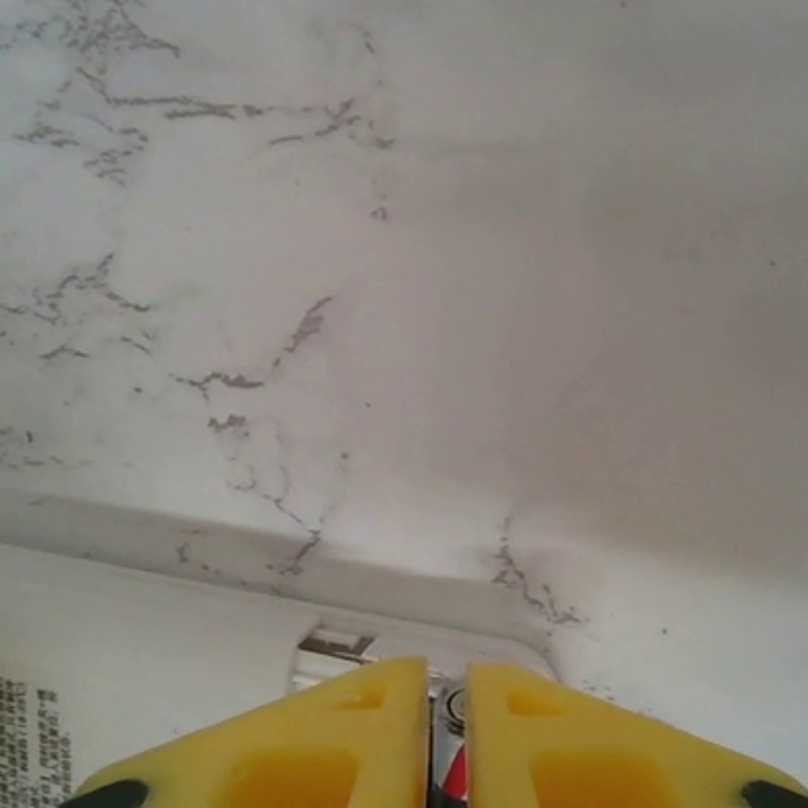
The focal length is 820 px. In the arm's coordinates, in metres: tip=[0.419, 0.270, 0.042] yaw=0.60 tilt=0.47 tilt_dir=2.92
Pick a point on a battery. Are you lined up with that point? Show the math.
Battery: pixel (449, 784)
Going straight down, the gripper lands at: (509, 615)
Gap right in the picture ≈ -0.004 m
Gap up in the picture ≈ -0.019 m
Picture right, in the arm's axes = (cos(yaw), sin(yaw)) = (cos(0.60), sin(0.60)) = (0.825, 0.565)
Picture up, in the arm's axes = (-sin(yaw), cos(yaw)) = (-0.565, 0.825)
Move = gap right × picture right + gap up × picture up = -0.004 × (0.825, 0.565) + (-0.019) × (-0.565, 0.825) = (0.007, -0.018) m
Target = tip + move = (0.419, 0.270) + (0.007, -0.018) = (0.426, 0.252) m
Distance to move = √(0.007² + (-0.018)²) = 0.019 m
Lined up (within 0.02 m)? 0.019 < 0.02, so yes
